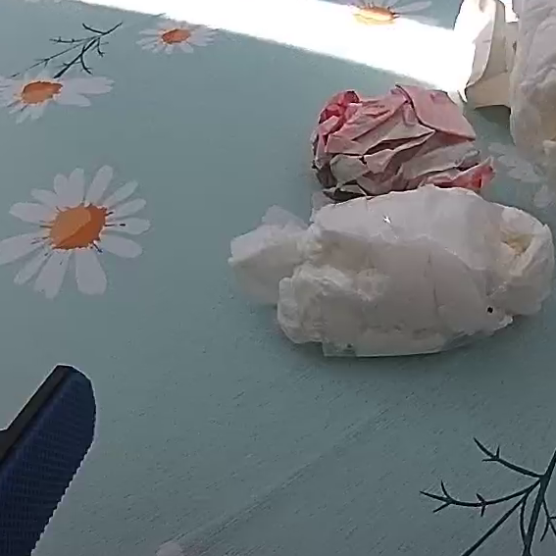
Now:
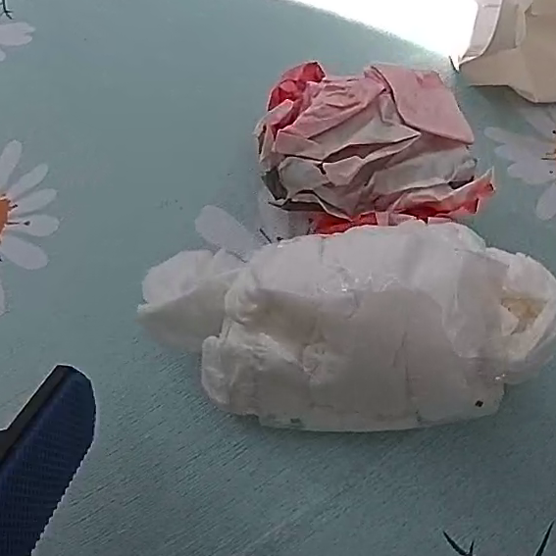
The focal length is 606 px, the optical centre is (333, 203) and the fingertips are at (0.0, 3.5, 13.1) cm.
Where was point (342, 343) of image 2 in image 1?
[386, 266]
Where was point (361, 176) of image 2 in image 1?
[392, 165]
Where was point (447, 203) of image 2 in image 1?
[458, 181]
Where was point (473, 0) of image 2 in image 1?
[472, 42]
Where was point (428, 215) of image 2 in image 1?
[443, 186]
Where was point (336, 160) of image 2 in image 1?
[374, 152]
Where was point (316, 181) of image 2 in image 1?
[358, 172]
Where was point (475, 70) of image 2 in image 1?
[476, 93]
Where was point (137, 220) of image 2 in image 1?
[216, 217]
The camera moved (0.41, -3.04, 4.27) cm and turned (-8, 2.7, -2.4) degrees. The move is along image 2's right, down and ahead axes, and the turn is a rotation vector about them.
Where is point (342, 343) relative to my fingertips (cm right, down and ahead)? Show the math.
Match in image 1: (386, 266)
Lens distortion: small
With the camera's turn undone = (386, 266) rotated by (8, -2.7, 2.4) degrees = (356, 183)
Parallax in y = 183 - 343 = -160 px
Pixels from centre = 183 - 203 = -20 px
Depth = (focal length * move down - pixels from centre * move ahead) / parallax = (606 * (-3.04) - (-20) * 4.27) / (-160) = (-1842.24 - (-85.4)) / (-160) = -1756.84 / (-160) = 11.0 cm
Right of the camera = (x - centre x) * depth / focal length = (342 - 333) * 11.0 / 606 = 0.2 cm
Down from the camera = (y - centre y) * depth / focal length = (343 - 203) * 11.0 / 606 = 2.5 cm
Offset = (right, down, depth) - fingertips = (0.2, 2.5, 11.0) - (0.0, 3.5, 13.1) = (0.2, -1.0, -2.1) cm
Between the fingers? maybe
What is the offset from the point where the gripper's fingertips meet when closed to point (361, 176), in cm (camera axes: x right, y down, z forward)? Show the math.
Match in image 1: (392, 165)
Lens distortion: small
With the camera's turn undone = (392, 165) rotated by (8, -2.7, 2.4) degrees = (367, 81)
Parallax in y = 81 - 176 = -95 px
Pixels from centre = 81 - 203 = -122 px
Depth = (focal length * move down - pixels from centre * move ahead) / parallax = (606 * (-3.04) - (-122) * 4.27) / (-95) = (-1842.24 - (-520.94)) / (-95) = -1321.3 / (-95) = 13.9 cm
Right of the camera = (x - centre x) * depth / focal length = (361 - 333) * 13.9 / 606 = 0.6 cm
Down from the camera = (y - centre y) * depth / focal length = (176 - 203) * 13.9 / 606 = -0.6 cm
Offset = (right, down, depth) - fingertips = (0.6, -0.6, 13.9) - (0.0, 3.5, 13.1) = (0.6, -4.1, 0.8) cm
Between the fingers? no
